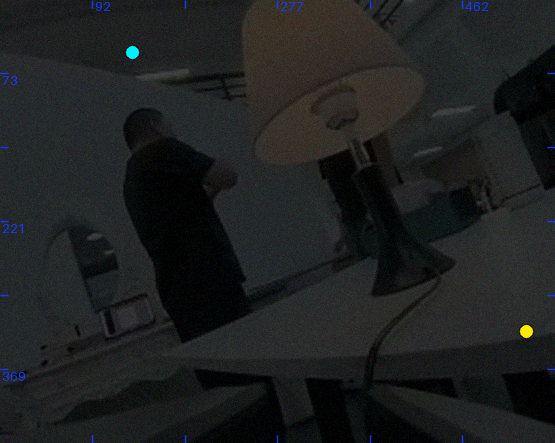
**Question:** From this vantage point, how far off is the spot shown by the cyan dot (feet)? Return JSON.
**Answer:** {"answer_ft": 18.2}

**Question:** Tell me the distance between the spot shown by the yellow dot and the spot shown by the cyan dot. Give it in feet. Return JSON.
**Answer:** {"answer_ft": 22.6}

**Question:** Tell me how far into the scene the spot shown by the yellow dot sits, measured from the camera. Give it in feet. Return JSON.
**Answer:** {"answer_ft": 0.3}

